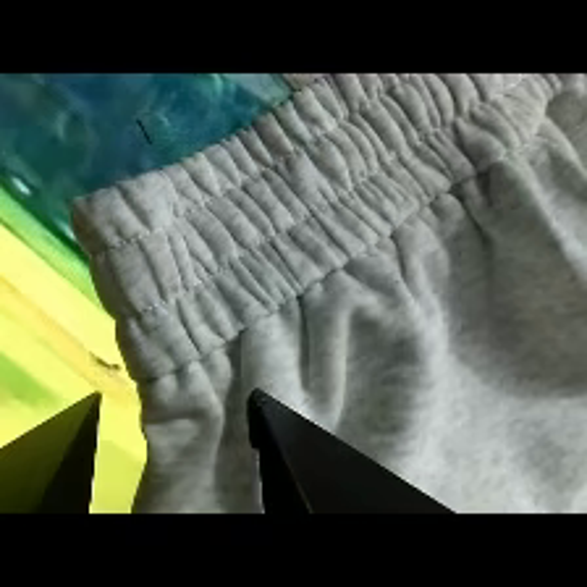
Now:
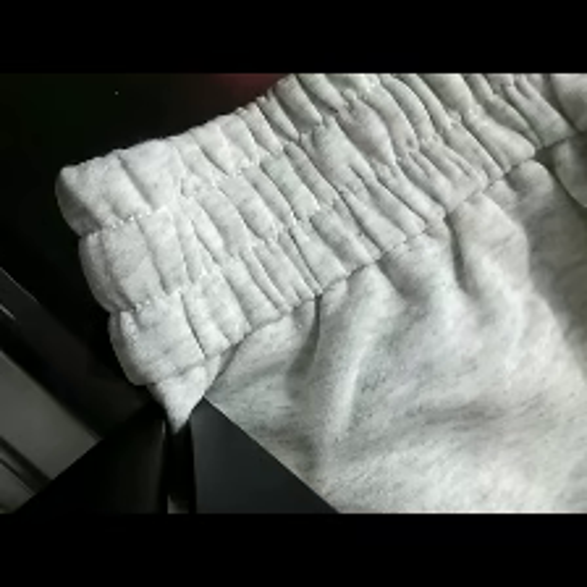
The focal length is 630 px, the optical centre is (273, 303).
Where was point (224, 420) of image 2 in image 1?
on the gripper
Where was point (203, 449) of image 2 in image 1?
on the gripper
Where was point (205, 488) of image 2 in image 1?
on the gripper
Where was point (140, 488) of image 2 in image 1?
on the gripper
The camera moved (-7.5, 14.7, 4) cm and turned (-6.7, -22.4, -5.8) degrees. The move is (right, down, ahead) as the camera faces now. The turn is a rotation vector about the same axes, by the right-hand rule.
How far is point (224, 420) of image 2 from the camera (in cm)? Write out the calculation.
Same point in image 1: it moves with the camera, so can't triangulate
Estimated depth ≈ 13.8 cm
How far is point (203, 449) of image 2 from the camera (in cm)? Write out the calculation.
Same point in image 1: it moves with the camera, so can't triangulate
Estimated depth ≈ 12.4 cm
